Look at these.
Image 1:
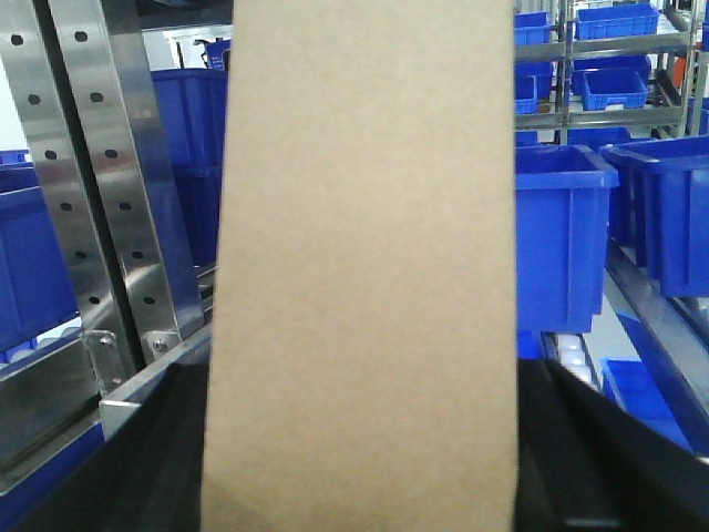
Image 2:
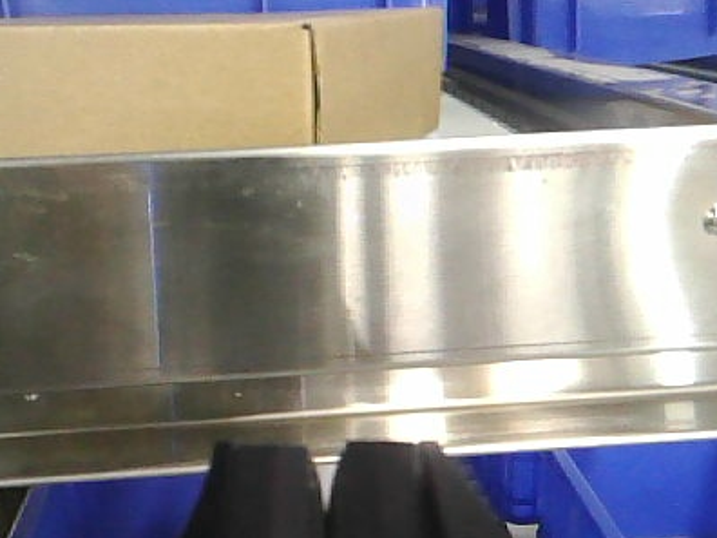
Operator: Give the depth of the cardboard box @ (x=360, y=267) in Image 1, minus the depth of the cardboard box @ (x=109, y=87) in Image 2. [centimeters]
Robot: -20.3
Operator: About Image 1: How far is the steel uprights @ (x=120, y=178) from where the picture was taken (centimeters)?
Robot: 51.0
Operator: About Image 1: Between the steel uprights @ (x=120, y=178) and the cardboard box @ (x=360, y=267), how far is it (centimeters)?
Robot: 48.0
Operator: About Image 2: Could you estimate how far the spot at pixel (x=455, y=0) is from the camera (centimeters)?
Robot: 73.3
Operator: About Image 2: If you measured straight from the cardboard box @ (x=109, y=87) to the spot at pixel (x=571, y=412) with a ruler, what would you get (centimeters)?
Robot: 17.9
